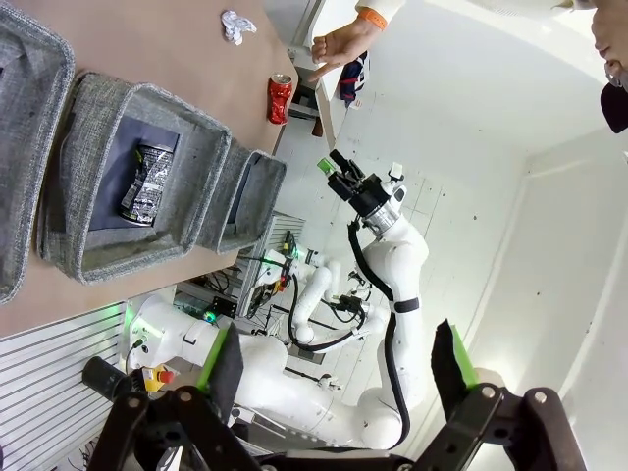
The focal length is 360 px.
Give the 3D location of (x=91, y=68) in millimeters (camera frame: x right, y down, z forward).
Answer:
(-249, -191, 306)

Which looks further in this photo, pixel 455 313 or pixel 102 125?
pixel 455 313

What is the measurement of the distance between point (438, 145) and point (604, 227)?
2058 millimetres

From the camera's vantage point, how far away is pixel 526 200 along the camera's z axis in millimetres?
3174

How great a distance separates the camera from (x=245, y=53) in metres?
0.633

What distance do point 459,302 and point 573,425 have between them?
7.126 feet

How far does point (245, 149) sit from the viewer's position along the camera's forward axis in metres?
0.638

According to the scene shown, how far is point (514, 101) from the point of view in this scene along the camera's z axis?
2343mm

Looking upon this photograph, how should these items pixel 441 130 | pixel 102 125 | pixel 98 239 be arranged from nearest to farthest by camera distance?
pixel 102 125
pixel 98 239
pixel 441 130

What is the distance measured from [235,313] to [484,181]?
2889 millimetres

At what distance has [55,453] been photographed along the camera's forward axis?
55.9 cm

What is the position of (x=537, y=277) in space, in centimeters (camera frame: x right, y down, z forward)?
(183.5, 30.6, 257.2)

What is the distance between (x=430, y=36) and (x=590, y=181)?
1.551 m

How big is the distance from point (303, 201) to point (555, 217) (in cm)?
247.8

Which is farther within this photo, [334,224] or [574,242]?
[334,224]

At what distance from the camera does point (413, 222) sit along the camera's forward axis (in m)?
3.613

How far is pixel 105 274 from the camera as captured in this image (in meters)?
0.363

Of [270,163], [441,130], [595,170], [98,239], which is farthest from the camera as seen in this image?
[441,130]

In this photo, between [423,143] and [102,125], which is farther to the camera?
[423,143]

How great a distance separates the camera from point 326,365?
12.024 ft

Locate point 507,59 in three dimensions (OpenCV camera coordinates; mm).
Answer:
(1207, -1144, 1824)

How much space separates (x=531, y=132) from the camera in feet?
9.058

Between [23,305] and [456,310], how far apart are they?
383.2cm
